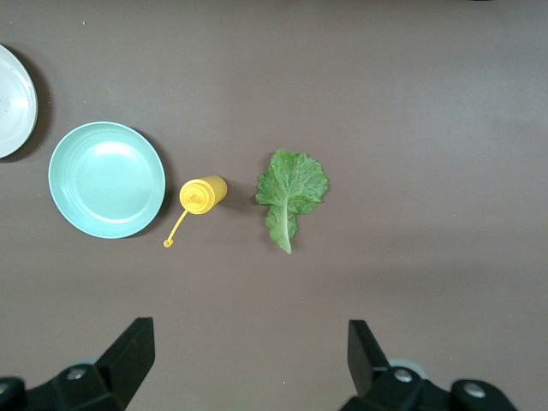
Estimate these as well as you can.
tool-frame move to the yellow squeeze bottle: 8.5 cm to the left / 4.4 cm up / 27.8 cm forward
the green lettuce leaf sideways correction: 4.2 cm to the right
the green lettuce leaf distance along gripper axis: 40.9 cm
